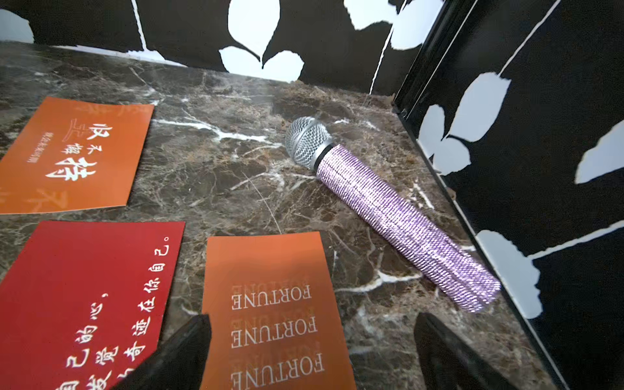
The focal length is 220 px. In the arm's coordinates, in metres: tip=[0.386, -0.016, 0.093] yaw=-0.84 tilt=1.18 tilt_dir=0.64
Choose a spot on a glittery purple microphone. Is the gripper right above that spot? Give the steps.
Glittery purple microphone: pixel (389, 209)
Going straight down, the gripper lands at: (285, 353)
Error right in the image ≈ 0.088 m
Error up in the image ≈ 0.109 m
Image right, in the arm's axes = (cos(yaw), sin(yaw)) = (cos(-0.84), sin(-0.84)) = (0.667, -0.745)
Image up, in the arm's axes = (-sin(yaw), cos(yaw)) = (0.745, 0.667)
Move = error right × image right + error up × image up = 0.088 × (0.667, -0.745) + 0.109 × (0.745, 0.667) = (0.140, 0.007) m
New position = tip + move = (0.386, -0.016) + (0.140, 0.007) = (0.526, -0.009) m
Length of the move = √(0.140² + 0.007²) = 0.140 m
Lined up (within 0.02 m)? 0.140 ≥ 0.02, so no
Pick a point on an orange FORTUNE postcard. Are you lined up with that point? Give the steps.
Orange FORTUNE postcard: pixel (269, 303)
Going straight down, the gripper lands at: (285, 353)
Error right in the image ≈ -0.015 m
Error up in the image ≈ 0.030 m
Image right, in the arm's axes = (cos(yaw), sin(yaw)) = (cos(-0.84), sin(-0.84)) = (0.667, -0.745)
Image up, in the arm's axes = (-sin(yaw), cos(yaw)) = (0.745, 0.667)
Move = error right × image right + error up × image up = -0.015 × (0.667, -0.745) + 0.030 × (0.745, 0.667) = (0.012, 0.031) m
New position = tip + move = (0.386, -0.016) + (0.012, 0.031) = (0.398, 0.015) m
Length of the move = √(0.012² + 0.031²) = 0.033 m
Lined up (within 0.02 m)? 0.033 ≥ 0.02, so no
